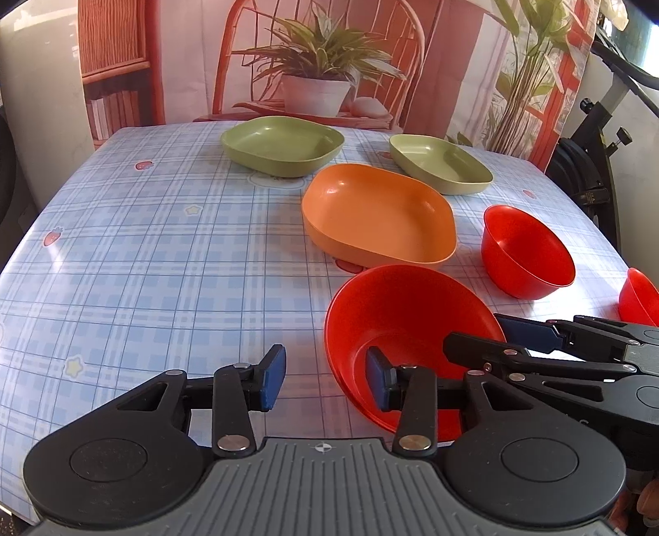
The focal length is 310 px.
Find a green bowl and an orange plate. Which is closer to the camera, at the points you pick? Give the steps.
Green bowl: pixel (280, 146), depth ≈ 39.9 cm
Orange plate: pixel (369, 216), depth ≈ 31.2 cm
Compare the depths: 31.2 < 39.9
Closer: orange plate
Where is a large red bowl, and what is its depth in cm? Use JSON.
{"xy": [403, 309], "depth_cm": 20.4}
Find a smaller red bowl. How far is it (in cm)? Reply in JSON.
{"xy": [540, 255], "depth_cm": 28.6}
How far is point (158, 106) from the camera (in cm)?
50.6
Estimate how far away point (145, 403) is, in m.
0.074
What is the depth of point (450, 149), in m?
0.449
